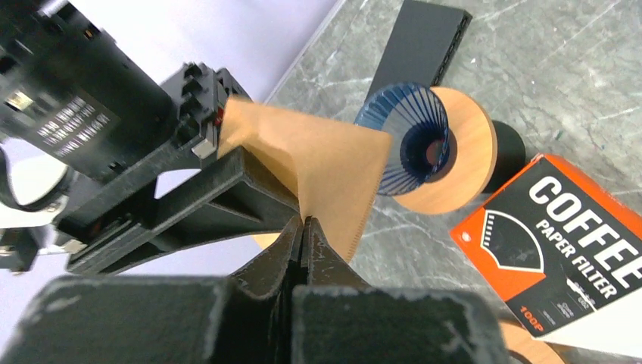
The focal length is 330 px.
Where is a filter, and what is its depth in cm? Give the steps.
Location: (402, 111)
Edge pixels: (389, 86), (422, 183)
Span in the image = √((422 - 389)² + (183 - 86)²) = 102 px
Real span ≈ 9.4 cm
Depth = focal length · real span / span in the image = 330 · 9.4 / 102 = 30.4 cm
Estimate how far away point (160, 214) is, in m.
0.15
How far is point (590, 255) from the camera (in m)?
0.29
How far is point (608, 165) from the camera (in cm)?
32.1
